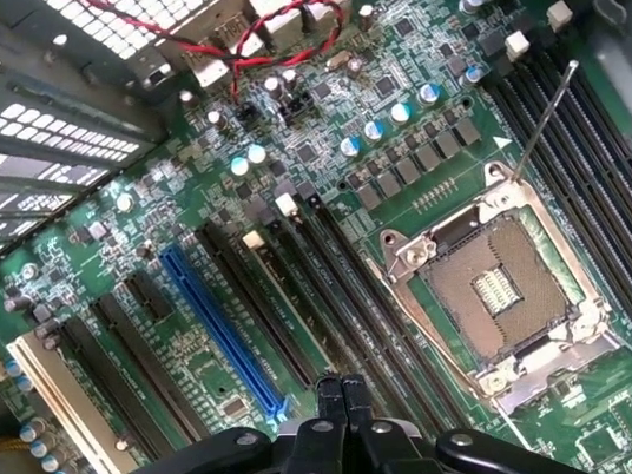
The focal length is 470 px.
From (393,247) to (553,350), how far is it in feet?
0.28

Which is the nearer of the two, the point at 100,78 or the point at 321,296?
the point at 100,78

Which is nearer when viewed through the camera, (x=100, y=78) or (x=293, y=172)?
(x=100, y=78)

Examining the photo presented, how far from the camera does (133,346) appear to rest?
0.22m

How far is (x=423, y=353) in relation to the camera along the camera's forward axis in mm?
216

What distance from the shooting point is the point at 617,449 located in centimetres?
21.8

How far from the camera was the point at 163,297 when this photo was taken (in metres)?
0.22

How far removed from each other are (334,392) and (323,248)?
8.3 centimetres

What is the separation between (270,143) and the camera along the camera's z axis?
0.21 m

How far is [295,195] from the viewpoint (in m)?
0.21

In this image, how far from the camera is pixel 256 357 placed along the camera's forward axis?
219 mm

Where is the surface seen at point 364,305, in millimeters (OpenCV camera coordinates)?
(22, 32, 214)

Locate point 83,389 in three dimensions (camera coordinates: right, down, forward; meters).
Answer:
(-0.114, 0.074, 0.220)

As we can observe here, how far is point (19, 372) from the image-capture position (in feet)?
0.70

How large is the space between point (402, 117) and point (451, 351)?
109 millimetres

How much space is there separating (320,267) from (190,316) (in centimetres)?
6.6

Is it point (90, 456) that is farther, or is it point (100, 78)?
point (90, 456)

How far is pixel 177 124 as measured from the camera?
0.21 metres

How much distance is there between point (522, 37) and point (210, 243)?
0.15 metres

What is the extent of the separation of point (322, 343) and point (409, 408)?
51 millimetres

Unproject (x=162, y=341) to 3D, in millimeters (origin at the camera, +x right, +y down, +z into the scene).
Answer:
(-74, 50, 220)
